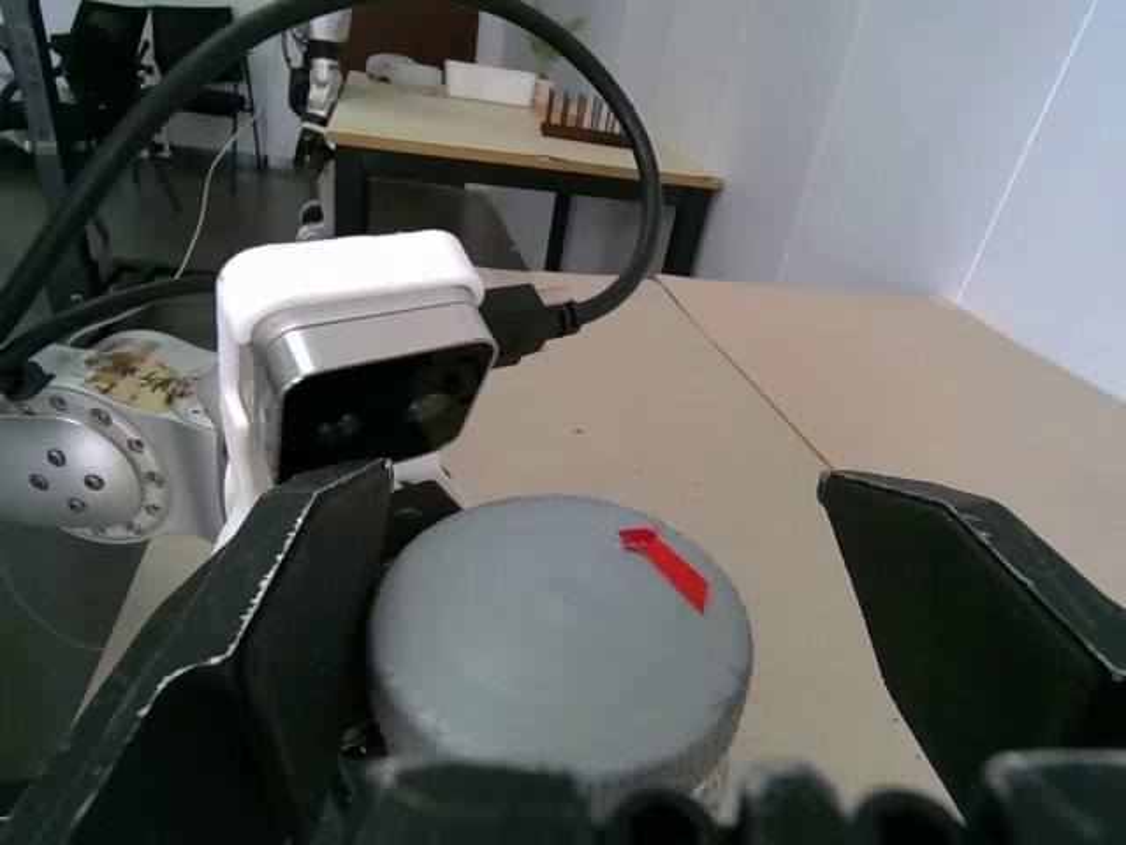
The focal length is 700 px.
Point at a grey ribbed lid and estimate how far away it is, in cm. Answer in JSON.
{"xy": [563, 636], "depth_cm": 7.9}
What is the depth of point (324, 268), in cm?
11.9
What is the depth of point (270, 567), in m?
0.064
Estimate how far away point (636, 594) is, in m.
0.084
